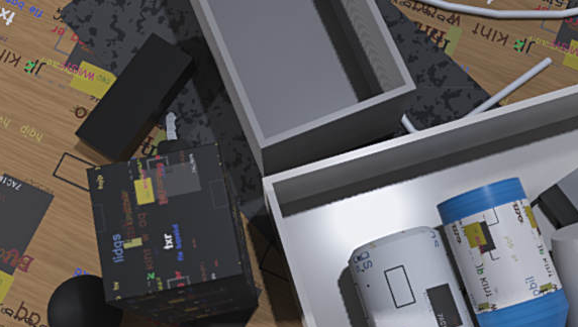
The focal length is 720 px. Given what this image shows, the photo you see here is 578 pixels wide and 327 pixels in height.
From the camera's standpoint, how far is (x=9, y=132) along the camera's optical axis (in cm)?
56.3

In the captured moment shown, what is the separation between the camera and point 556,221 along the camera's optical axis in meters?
0.54

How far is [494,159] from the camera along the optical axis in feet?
1.81

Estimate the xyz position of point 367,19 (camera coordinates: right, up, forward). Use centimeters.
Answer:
(5.5, 10.1, 50.9)

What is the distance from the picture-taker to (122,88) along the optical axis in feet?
1.79

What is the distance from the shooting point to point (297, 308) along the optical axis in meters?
0.53

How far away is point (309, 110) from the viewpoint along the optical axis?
1.849ft

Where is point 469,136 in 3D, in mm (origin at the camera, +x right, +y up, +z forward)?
(130, 19, 519)

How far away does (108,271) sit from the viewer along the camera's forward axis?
1.129 ft

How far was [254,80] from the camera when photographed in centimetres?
57.0

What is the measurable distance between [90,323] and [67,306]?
0.02 metres

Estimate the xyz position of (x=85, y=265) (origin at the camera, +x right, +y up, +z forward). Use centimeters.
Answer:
(-15.3, -7.7, 53.4)

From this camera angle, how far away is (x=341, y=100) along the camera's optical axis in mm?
566
